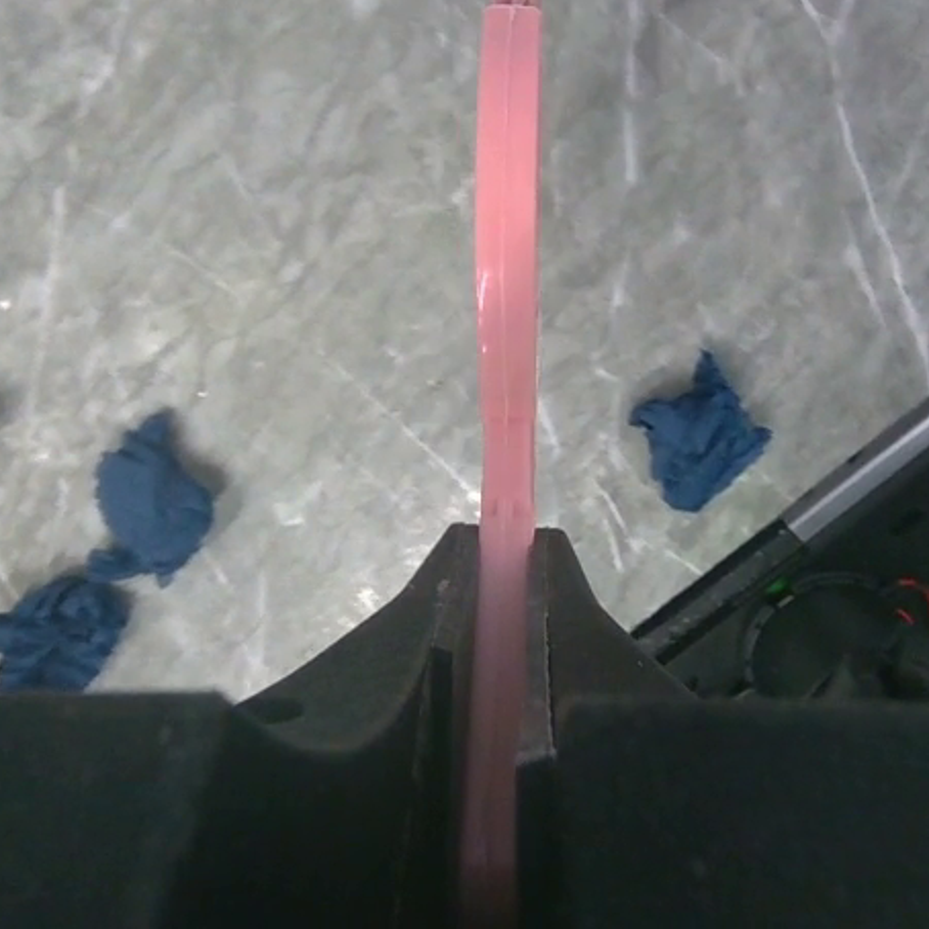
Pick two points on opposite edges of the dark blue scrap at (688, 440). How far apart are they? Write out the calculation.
Actual size ≈ 4.3 cm
Edges: (650, 472), (739, 399)
Apparent size = √((739 − 650)² + (472 − 399)²) = 115 px
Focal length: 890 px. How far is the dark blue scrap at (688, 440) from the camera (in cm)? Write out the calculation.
Distance from the camera = focal length × actual size ÷ apparent size = 890 × 4.3 ÷ 115 = 33.3 cm
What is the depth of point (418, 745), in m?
0.080
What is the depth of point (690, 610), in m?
0.363
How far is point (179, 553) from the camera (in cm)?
32.6
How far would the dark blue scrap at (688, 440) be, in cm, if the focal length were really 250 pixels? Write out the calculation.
Distance from the camera = focal length × actual size ÷ apparent size = 250 × 4.3 ÷ 115 = 9.3 cm
